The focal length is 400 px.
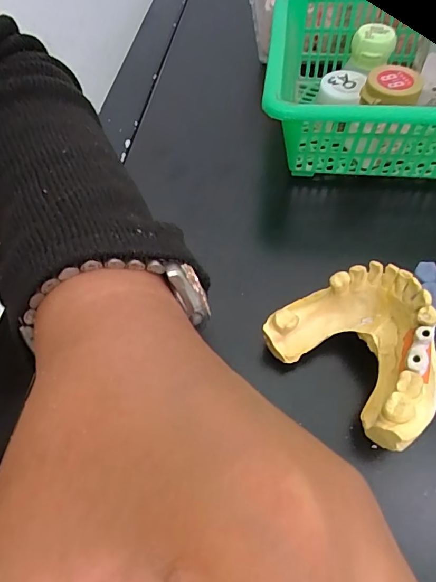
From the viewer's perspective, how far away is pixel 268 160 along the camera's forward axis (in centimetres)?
24.0

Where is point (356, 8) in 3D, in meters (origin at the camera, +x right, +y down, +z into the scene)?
(0.091, -0.184, 0.261)

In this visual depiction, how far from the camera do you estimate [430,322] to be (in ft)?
0.500

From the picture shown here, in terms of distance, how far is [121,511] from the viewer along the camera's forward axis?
0.065 m

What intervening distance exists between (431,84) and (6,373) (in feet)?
0.933

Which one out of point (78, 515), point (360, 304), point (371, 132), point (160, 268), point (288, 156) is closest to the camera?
point (78, 515)

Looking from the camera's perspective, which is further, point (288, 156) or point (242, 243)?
point (242, 243)

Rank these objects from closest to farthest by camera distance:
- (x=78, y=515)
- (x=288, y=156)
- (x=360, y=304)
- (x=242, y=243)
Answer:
1. (x=78, y=515)
2. (x=360, y=304)
3. (x=288, y=156)
4. (x=242, y=243)

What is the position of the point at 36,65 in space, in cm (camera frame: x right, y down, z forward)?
(-8.9, -11.0, 19.5)

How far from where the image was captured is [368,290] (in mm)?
173

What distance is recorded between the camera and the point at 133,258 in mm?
121

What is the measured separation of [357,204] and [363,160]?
0.112 ft

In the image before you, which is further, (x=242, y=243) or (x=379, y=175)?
(x=242, y=243)

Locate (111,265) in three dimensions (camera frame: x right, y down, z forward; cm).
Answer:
(-3.1, -0.8, 11.8)

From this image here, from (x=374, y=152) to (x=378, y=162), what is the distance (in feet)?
0.042

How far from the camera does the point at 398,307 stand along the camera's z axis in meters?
0.168

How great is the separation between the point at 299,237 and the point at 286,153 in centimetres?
7.5

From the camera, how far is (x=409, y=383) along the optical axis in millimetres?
150

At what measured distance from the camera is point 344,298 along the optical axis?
178 mm

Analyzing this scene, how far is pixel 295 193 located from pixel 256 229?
0.046 m

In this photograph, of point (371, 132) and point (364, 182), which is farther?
point (364, 182)

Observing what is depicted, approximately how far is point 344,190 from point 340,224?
2.9 centimetres

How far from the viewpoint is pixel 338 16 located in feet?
0.894
